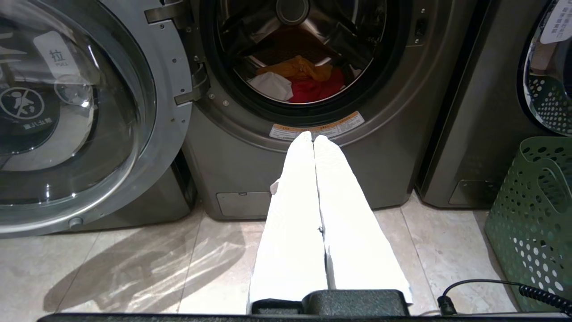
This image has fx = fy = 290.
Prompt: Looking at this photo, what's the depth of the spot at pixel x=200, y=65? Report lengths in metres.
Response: 0.620

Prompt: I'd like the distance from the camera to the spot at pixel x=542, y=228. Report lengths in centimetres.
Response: 60.5

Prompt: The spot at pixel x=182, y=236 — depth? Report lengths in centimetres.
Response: 92.3

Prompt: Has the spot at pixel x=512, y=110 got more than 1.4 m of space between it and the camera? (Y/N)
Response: N.

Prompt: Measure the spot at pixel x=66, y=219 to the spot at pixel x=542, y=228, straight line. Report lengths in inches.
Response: 37.5

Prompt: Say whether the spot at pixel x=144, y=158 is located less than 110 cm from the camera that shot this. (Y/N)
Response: Y.

